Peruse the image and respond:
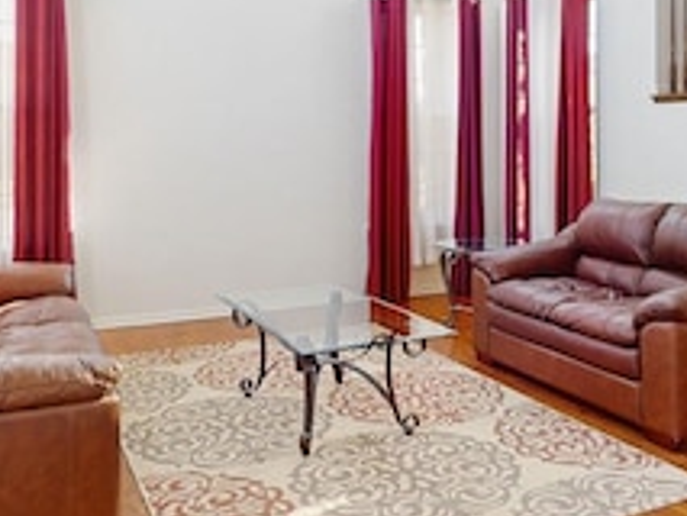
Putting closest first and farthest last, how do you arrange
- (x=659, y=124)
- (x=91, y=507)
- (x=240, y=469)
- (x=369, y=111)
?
(x=91, y=507) < (x=240, y=469) < (x=659, y=124) < (x=369, y=111)

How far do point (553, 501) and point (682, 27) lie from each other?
3181 millimetres

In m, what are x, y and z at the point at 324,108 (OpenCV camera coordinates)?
(-0.12, -1.07, 5.59)

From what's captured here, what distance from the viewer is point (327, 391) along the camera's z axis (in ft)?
13.0

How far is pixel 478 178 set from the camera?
5.92 m

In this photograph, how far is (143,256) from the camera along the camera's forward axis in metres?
5.27

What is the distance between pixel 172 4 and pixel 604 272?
3128mm

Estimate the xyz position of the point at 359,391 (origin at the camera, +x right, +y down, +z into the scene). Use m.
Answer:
(0.10, 0.60, 3.96)

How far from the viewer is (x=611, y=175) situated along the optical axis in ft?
17.0

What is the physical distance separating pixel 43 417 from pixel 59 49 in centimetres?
313

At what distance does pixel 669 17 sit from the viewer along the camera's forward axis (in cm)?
468

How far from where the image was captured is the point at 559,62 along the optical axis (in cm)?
524

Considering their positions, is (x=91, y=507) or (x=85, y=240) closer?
(x=91, y=507)

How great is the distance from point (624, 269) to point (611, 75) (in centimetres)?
158

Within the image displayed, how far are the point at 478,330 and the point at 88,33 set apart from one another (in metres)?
2.96

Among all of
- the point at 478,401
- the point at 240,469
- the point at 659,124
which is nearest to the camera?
the point at 240,469

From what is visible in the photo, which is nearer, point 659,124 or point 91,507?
point 91,507

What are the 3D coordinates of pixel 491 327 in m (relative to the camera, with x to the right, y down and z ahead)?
(0.78, 0.33, 4.23)

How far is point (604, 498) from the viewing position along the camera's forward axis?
9.27 ft

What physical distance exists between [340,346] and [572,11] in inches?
123

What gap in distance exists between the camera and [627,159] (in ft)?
16.5

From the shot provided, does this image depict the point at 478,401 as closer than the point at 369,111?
Yes

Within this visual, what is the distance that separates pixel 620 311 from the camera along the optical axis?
344 cm
